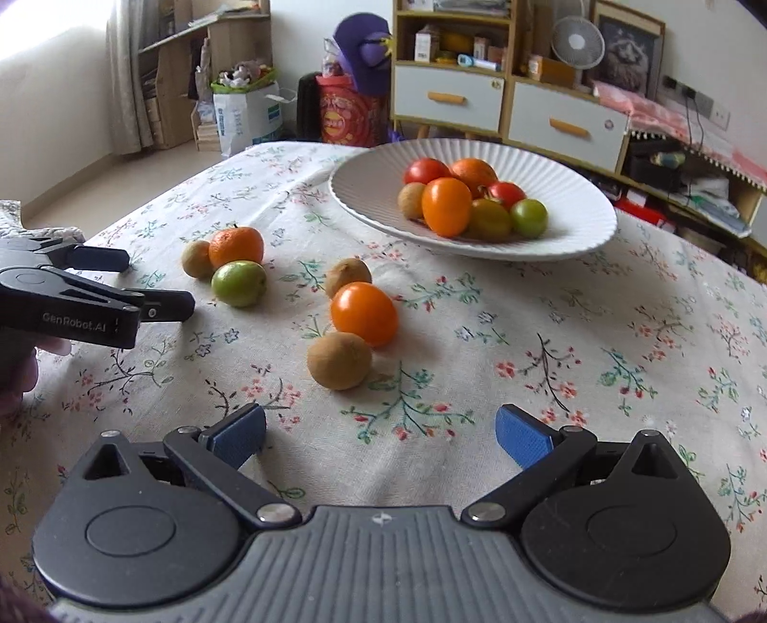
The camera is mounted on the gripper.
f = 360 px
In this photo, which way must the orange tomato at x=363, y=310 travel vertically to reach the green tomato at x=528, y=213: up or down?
Up
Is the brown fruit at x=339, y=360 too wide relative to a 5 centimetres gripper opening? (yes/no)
No
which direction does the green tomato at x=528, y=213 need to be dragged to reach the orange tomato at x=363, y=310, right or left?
Left
